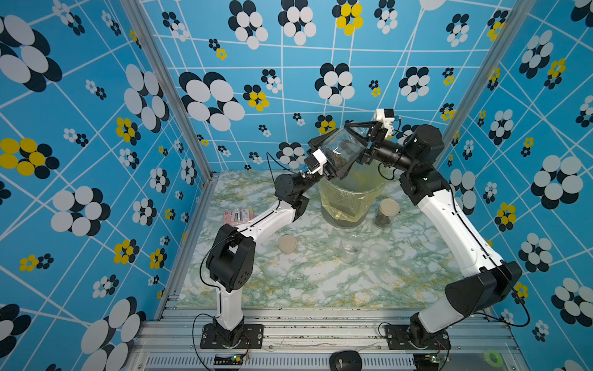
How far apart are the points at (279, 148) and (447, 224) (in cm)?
85.0
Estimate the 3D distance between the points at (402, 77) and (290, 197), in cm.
68.5
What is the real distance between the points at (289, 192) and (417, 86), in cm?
72.7
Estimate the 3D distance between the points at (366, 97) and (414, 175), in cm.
55.3
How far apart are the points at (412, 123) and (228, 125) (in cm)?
84.1
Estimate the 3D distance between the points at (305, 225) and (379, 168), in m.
0.521
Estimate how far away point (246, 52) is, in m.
0.817
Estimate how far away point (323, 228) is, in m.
1.019
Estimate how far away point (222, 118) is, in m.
1.015
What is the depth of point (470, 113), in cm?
94.2
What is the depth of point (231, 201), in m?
1.120
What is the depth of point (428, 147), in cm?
48.4
